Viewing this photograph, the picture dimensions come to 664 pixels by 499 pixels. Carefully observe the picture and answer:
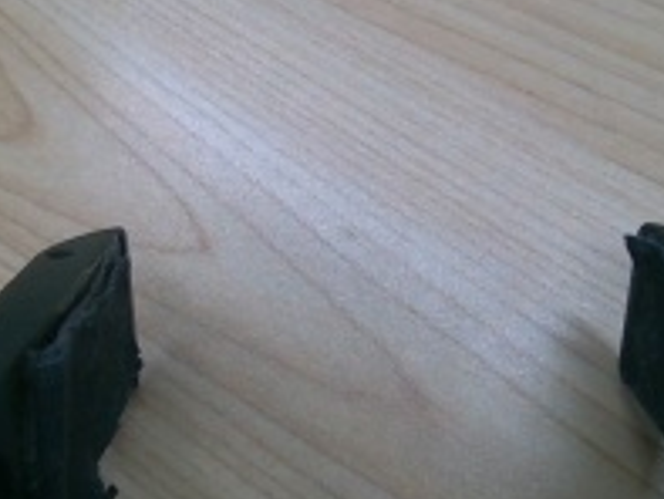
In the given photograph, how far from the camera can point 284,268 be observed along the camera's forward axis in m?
0.114

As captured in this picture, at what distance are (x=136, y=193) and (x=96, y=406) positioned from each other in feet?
0.171

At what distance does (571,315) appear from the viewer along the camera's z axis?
11.2 cm

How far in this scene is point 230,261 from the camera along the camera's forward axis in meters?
0.115

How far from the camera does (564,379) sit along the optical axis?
0.354 ft

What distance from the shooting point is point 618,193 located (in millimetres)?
123

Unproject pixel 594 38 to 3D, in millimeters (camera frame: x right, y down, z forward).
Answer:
(50, -40, 139)

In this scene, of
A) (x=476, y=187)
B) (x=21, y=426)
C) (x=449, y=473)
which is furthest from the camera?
(x=476, y=187)

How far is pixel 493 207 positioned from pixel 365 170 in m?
0.022

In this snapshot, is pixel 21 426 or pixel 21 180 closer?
pixel 21 426

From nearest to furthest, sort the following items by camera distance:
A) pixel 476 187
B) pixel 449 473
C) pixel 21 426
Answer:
pixel 21 426, pixel 449 473, pixel 476 187

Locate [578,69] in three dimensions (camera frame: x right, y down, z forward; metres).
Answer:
(0.045, -0.033, 0.135)

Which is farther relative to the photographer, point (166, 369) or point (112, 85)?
point (112, 85)

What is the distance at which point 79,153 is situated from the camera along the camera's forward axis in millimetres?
123

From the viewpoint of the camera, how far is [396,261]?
116mm

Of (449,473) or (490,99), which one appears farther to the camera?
(490,99)

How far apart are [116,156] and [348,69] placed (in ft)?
0.146

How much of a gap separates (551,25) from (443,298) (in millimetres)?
62

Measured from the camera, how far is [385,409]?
0.105m

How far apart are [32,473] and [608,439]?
7.7 centimetres

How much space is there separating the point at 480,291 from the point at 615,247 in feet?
0.078

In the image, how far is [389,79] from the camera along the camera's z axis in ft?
0.435

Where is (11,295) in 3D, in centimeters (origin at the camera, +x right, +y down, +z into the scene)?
(-3.2, 0.5, 7.3)
